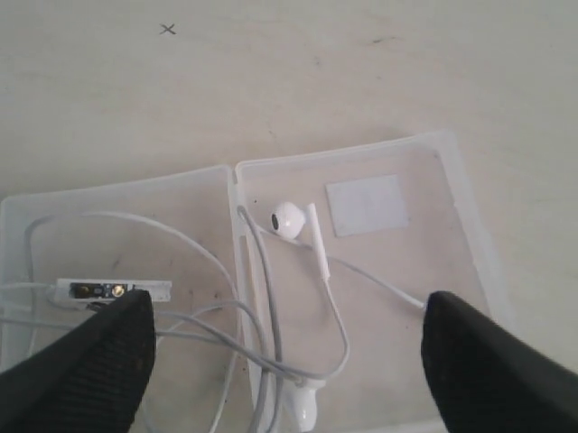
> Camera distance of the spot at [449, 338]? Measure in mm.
It's 104 millimetres away.
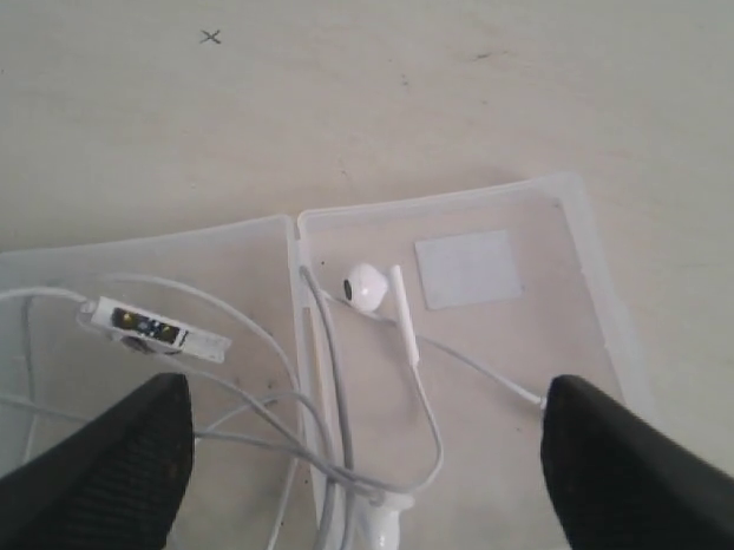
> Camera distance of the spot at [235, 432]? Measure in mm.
It's 179 millimetres away.
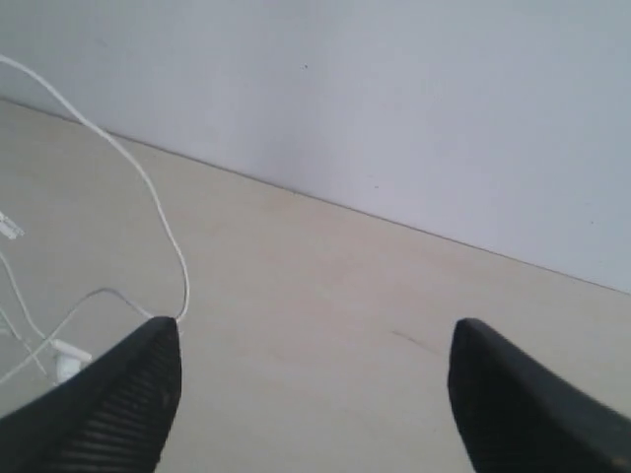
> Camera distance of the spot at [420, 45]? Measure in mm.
It's 407 millimetres away.
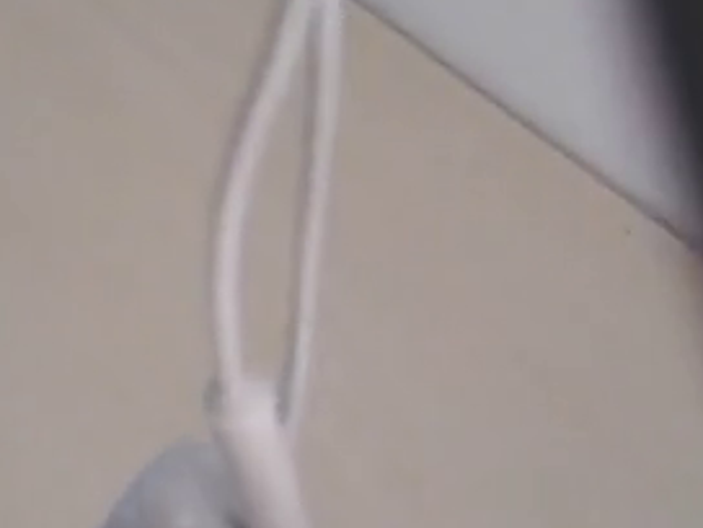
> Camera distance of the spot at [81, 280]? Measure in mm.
It's 429 millimetres away.
